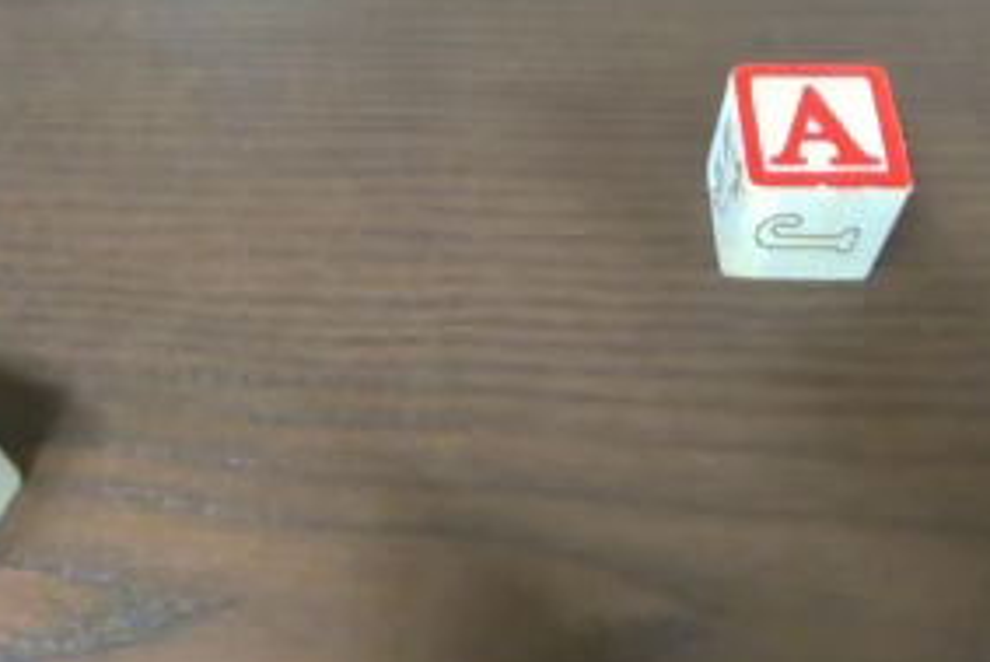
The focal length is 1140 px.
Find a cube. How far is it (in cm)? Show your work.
Location: (809, 180)
Endpoints: (809, 64), (809, 278)
Size in the image = 278 - 64 = 214 px
Real size ~ 4.1 cm
Distance from the camera = focal length * real size / size in the image = 1140 * 4.1 / 214 = 21.8 cm
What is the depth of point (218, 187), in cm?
24.0
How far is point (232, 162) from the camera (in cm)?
24.3
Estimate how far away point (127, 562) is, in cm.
19.8
